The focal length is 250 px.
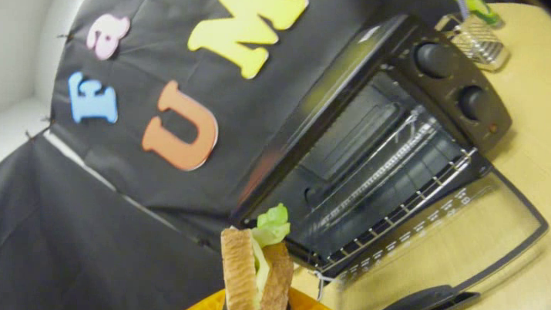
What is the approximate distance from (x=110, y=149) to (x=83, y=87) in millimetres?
392

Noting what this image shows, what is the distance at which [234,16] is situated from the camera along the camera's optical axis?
2.195 ft

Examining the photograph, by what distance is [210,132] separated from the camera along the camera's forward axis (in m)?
0.82

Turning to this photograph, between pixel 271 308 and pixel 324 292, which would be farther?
pixel 324 292

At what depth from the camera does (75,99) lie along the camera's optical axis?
931 millimetres

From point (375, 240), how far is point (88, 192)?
1.18 m

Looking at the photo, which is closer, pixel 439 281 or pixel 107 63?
pixel 439 281

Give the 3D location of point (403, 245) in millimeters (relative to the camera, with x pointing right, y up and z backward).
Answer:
(171, -127, -280)

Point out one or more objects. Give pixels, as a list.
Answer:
- sandwich (256,288)
- wire basket (477,37)
- toaster oven (373,149)

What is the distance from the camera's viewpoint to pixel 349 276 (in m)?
0.32

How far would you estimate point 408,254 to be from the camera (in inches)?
10.21

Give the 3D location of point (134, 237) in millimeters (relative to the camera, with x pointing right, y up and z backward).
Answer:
(-584, -369, -872)

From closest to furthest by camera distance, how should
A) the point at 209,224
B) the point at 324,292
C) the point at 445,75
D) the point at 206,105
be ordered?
the point at 445,75 < the point at 324,292 < the point at 206,105 < the point at 209,224

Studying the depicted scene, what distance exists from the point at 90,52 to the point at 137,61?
1.110 ft

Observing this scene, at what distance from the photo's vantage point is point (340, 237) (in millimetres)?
349

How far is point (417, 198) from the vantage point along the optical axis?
285 mm

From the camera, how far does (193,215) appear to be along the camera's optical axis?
94.7cm

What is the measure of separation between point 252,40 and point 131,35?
20.23 inches
